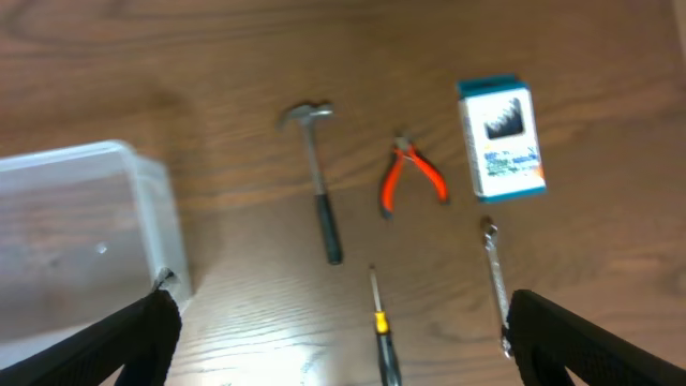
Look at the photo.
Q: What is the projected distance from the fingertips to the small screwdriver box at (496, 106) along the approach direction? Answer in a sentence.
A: The fingertips would draw even with the small screwdriver box at (496, 106) after a forward move of 33.5 centimetres.
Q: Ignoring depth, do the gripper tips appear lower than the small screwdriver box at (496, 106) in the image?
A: Yes.
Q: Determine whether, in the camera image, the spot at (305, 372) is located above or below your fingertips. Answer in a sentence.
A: The spot at (305, 372) appears below the fingertips in the camera image.
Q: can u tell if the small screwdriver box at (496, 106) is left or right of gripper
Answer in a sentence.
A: Relative to the gripper, the small screwdriver box at (496, 106) is on the right.
